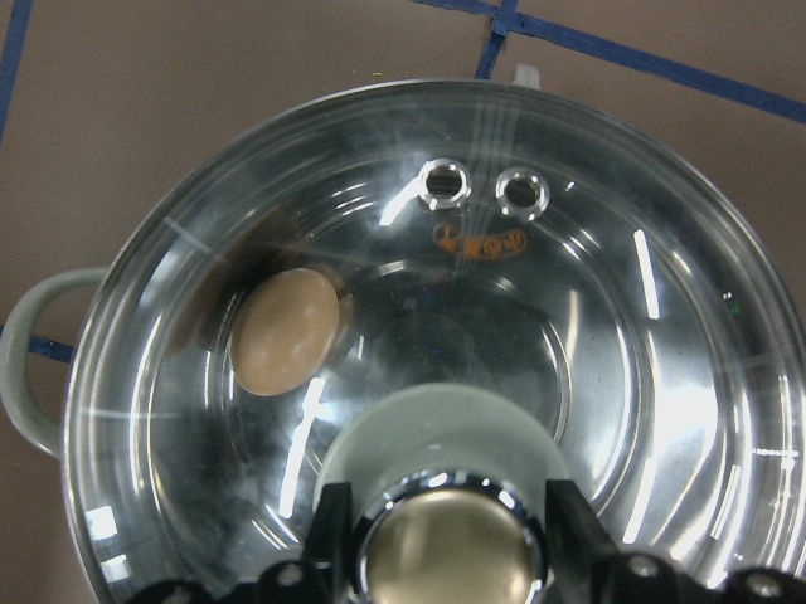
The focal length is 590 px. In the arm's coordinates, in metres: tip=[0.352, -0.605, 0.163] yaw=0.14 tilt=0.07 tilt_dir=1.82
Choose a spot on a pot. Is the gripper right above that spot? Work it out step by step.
Pot: at (499, 242)
Spot straight below the gripper: (448, 512)
Gap right in the image ≈ 0.030 m
Gap up in the image ≈ 0.079 m
Image right, in the arm's axes = (cos(yaw), sin(yaw)) = (cos(0.14), sin(0.14)) = (0.990, 0.140)
Image up, in the arm's axes = (-sin(yaw), cos(yaw)) = (-0.140, 0.990)
Move = gap right × image right + gap up × image up = 0.030 × (0.990, 0.140) + 0.079 × (-0.140, 0.990) = (0.019, 0.082) m
Target = tip + move = (0.352, -0.605) + (0.019, 0.082) = (0.371, -0.523) m
Length of the move = √(0.019² + 0.082²) = 0.084 m
Lined up (within 0.02 m)? 0.084 ≥ 0.02, so no
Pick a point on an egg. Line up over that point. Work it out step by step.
Egg: at (286, 321)
Spot straight below the gripper: (448, 512)
Gap right in the image ≈ -0.061 m
Gap up in the image ≈ 0.048 m
Image right, in the arm's axes = (cos(yaw), sin(yaw)) = (cos(0.14), sin(0.14)) = (0.990, 0.140)
Image up, in the arm's axes = (-sin(yaw), cos(yaw)) = (-0.140, 0.990)
Move = gap right × image right + gap up × image up = -0.061 × (0.990, 0.140) + 0.048 × (-0.140, 0.990) = (-0.067, 0.039) m
Target = tip + move = (0.352, -0.605) + (-0.067, 0.039) = (0.285, -0.566) m
Length of the move = √((-0.067)² + 0.039²) = 0.078 m
Already lined up (within 0.02 m)? 0.078 ≥ 0.02, so no
